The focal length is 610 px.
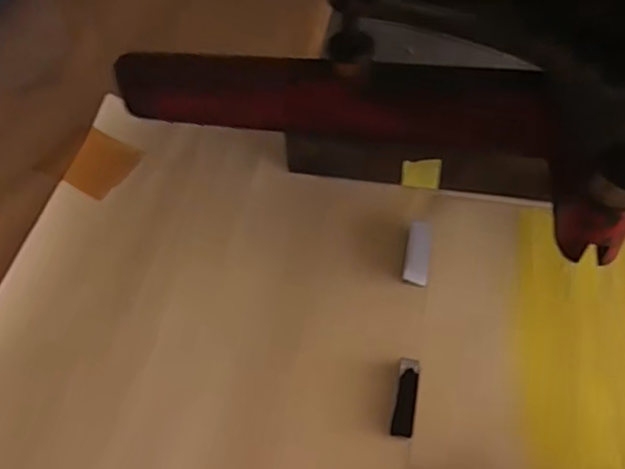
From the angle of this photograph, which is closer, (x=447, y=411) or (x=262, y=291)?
(x=447, y=411)

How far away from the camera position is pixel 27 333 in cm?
30.6

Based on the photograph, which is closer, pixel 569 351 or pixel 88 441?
pixel 88 441

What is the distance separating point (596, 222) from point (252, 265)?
0.558ft

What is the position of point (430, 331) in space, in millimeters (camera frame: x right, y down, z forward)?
(58, 48, 303)

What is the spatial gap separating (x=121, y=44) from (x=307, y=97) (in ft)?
0.776

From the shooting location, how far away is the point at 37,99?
45.9 centimetres

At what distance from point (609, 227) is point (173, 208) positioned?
23.4cm

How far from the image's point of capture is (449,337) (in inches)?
11.85

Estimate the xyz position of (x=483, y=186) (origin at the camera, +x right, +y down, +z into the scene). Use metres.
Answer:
(0.096, -0.027, 0.348)

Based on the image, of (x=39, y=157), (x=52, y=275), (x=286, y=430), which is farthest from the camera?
(x=39, y=157)

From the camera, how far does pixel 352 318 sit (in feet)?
1.009

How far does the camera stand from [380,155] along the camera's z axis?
0.354 m

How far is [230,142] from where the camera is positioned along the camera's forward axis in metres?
0.402

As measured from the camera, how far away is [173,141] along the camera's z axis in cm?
40.6

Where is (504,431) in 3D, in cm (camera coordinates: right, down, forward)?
(8.5, 8.7, 27.4)

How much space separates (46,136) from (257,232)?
7.63 inches

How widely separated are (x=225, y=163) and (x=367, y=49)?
0.132 metres

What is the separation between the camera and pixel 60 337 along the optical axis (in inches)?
11.97

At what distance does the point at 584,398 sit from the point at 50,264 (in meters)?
0.283

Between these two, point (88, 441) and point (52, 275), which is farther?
point (52, 275)

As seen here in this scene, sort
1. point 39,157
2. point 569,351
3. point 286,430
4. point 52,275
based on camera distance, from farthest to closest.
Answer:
point 39,157, point 52,275, point 569,351, point 286,430

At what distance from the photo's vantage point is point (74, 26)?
50.4 centimetres
